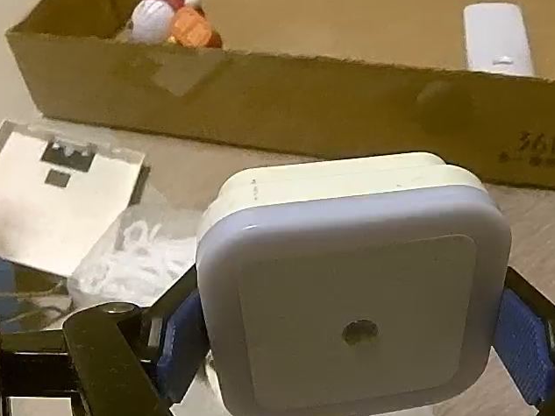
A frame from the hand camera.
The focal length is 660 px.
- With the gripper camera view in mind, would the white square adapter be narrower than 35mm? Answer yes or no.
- No
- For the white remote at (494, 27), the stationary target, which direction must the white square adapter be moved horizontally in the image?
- Right
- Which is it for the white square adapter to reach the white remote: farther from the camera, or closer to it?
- Farther
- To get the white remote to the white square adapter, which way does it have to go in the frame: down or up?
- Down
